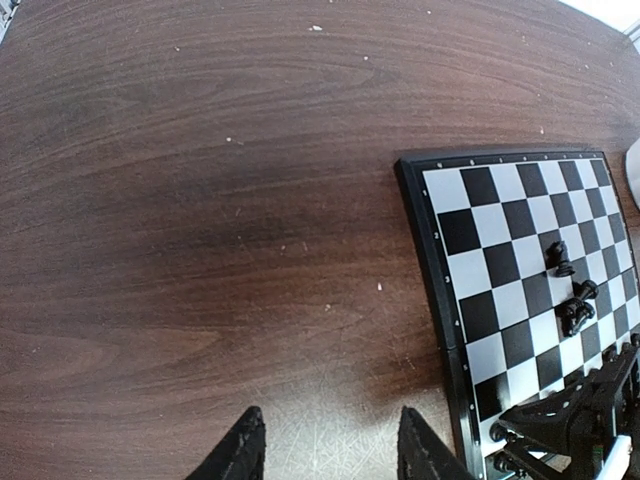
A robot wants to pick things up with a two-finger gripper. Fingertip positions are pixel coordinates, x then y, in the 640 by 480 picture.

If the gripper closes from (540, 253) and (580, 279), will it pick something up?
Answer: No

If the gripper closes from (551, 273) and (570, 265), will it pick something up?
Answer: Yes

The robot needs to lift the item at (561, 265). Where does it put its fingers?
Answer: [[555, 228], [564, 290]]

